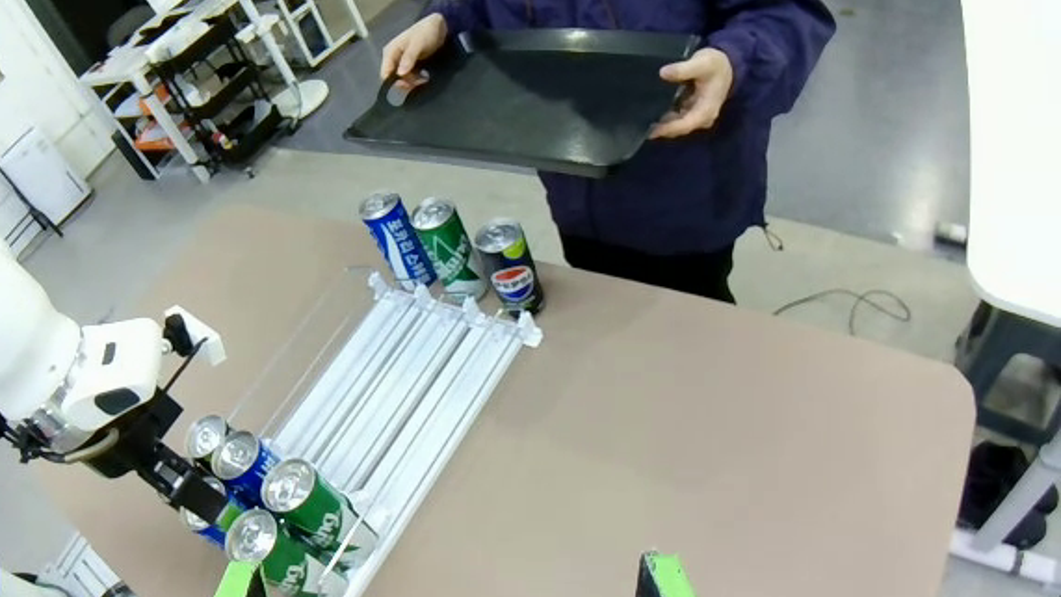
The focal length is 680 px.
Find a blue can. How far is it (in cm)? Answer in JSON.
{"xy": [385, 216], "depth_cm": 75.9}
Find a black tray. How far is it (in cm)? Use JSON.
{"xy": [567, 101], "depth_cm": 60.5}
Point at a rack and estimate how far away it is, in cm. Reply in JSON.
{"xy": [378, 411], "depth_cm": 74.7}
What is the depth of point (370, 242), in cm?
93.9
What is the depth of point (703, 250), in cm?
85.9
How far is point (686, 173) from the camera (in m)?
0.74
